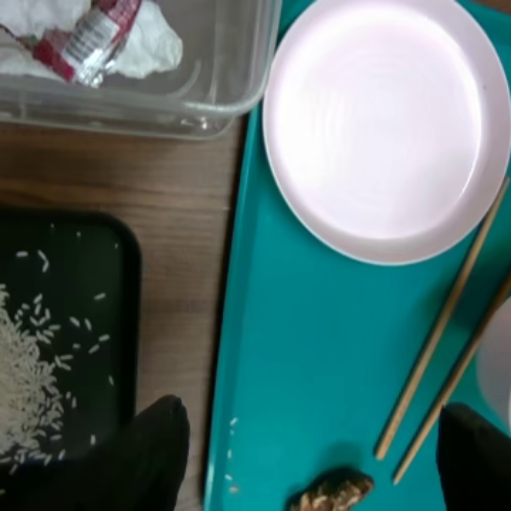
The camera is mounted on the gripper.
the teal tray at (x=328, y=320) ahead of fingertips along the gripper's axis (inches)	8.1
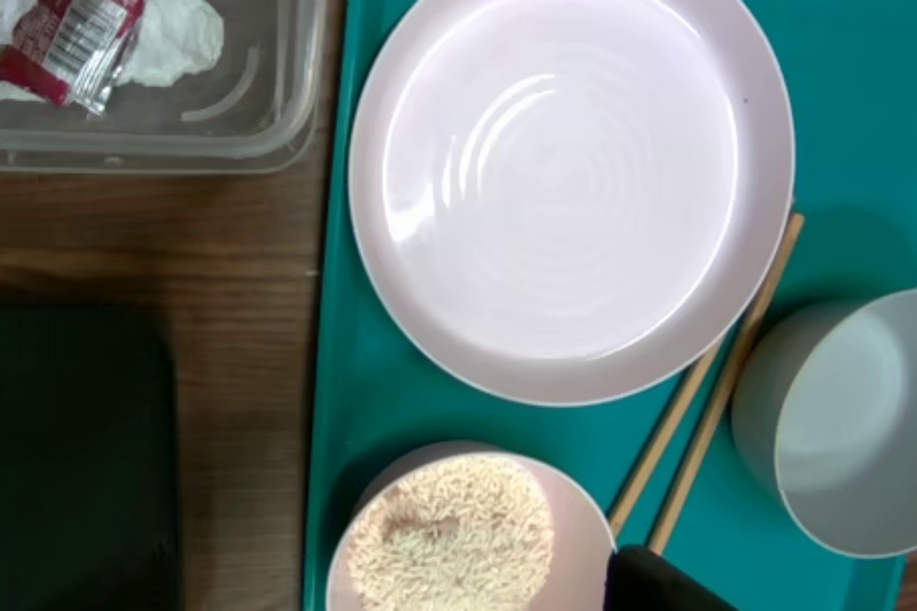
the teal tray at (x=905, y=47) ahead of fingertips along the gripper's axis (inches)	9.7
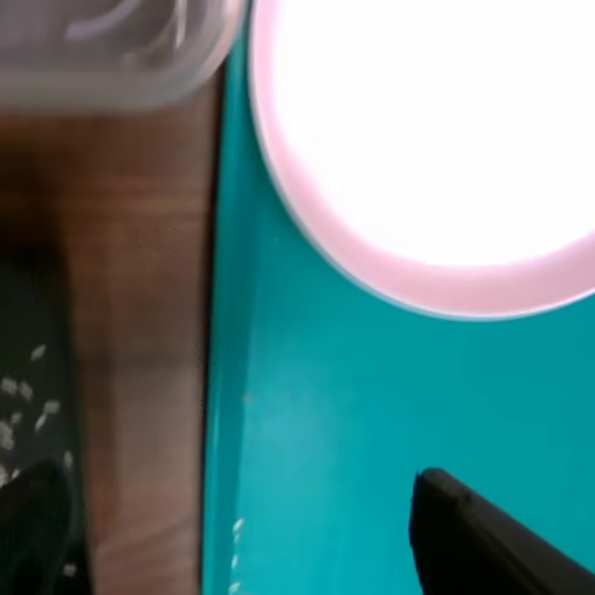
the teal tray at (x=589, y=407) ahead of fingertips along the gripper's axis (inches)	5.3
